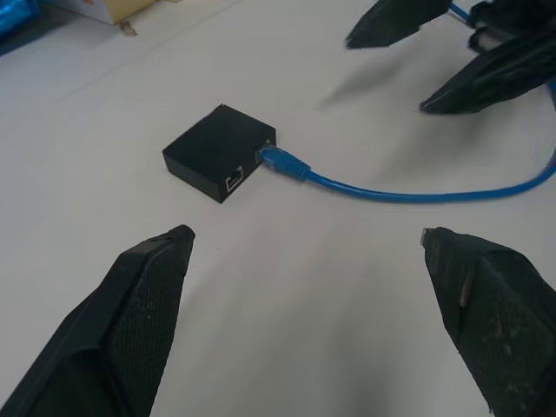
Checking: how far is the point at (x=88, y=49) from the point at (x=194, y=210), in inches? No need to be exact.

Around 9 in, point to point.

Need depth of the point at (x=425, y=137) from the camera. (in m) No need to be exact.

Looks like 0.23 m.

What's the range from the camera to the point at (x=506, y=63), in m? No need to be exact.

Roughly 0.15 m from the viewpoint.

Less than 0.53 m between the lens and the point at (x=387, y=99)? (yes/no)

Yes

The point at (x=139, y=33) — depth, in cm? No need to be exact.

Estimated at 32 cm.

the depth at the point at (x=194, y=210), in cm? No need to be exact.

That's 20 cm.

